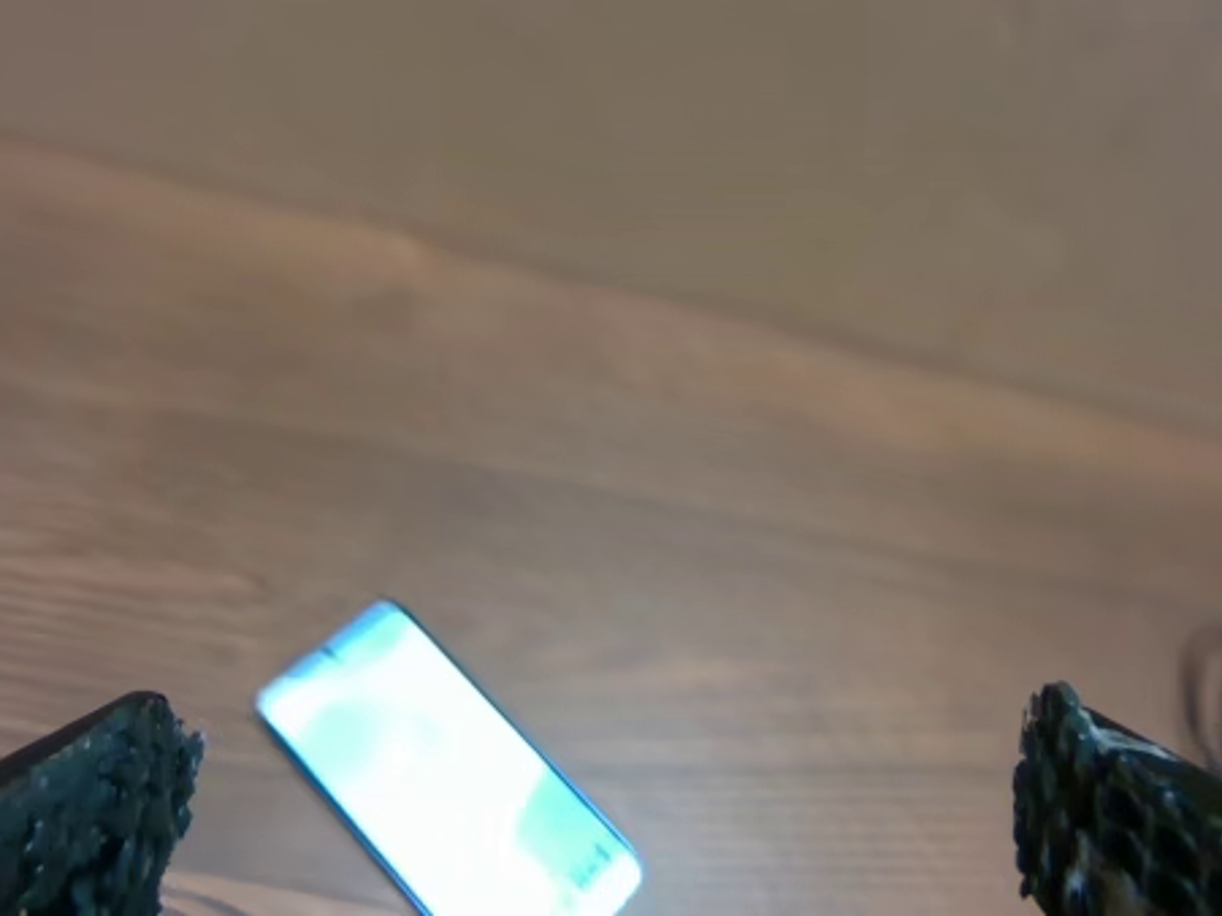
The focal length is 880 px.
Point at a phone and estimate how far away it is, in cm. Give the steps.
Position in the image: (483, 830)
Edge pixels: (379, 858), (514, 729)
Size in pixels = √((514 - 379)² + (858 - 729)²) = 187 px
Actual size ≈ 7.2 cm
Depth = focal length × actual size / size in pixels = 880 × 7.2 / 187 = 33.9 cm
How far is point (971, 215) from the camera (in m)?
0.530
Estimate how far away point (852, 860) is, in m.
0.392
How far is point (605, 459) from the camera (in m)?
0.493
